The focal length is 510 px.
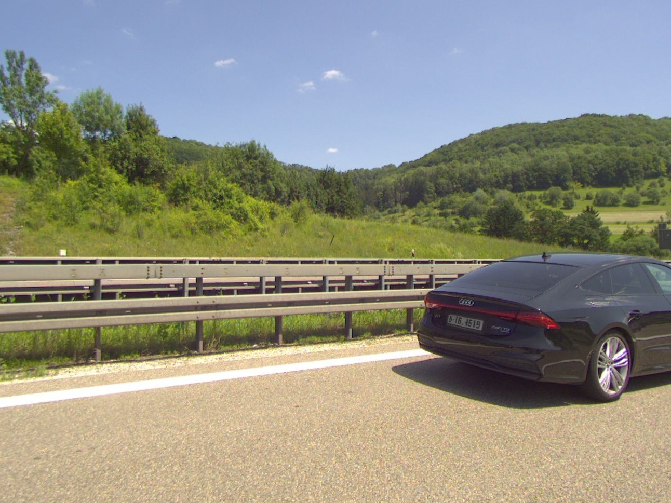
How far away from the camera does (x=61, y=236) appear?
86.8 ft

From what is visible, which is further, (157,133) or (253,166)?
(253,166)

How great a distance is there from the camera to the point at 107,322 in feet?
19.6

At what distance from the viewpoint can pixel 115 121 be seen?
46.8 metres

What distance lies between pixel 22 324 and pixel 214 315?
2307 millimetres

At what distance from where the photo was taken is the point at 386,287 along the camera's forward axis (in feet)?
34.6

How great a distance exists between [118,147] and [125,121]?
4023mm

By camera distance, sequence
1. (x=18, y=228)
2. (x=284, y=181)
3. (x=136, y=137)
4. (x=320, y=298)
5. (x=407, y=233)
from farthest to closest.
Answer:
(x=284, y=181), (x=136, y=137), (x=407, y=233), (x=18, y=228), (x=320, y=298)

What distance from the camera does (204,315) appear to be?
22.0 ft

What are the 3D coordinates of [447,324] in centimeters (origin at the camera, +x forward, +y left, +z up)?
(524, -111, -70)

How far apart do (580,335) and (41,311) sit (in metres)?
5.67

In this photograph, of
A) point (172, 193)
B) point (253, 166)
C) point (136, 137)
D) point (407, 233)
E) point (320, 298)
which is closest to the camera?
point (320, 298)

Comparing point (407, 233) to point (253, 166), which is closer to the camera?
point (407, 233)

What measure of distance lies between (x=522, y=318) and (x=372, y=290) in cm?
374

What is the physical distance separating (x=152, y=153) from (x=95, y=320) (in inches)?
1735

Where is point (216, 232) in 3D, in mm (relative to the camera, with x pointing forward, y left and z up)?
(32352, 7642, 1195)

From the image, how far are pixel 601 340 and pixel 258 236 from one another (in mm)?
29532

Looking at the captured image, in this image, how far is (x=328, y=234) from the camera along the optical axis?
123 ft

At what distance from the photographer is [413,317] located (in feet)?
17.5

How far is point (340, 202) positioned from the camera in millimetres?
76099

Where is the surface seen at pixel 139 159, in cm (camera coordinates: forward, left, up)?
(4742, 1881, 847)

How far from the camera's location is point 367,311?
9494 mm

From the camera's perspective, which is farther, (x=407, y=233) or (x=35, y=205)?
(x=407, y=233)
